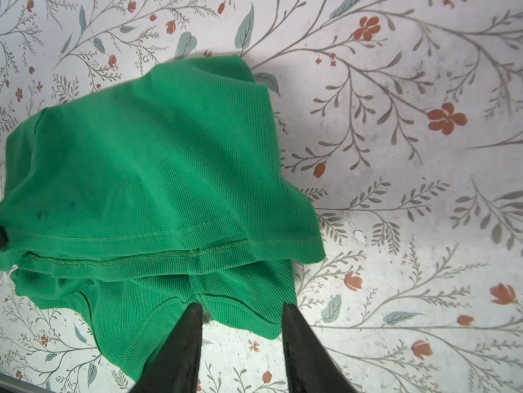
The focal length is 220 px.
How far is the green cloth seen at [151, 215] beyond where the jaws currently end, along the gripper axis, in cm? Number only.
9.0
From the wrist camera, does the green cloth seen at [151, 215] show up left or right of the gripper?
left
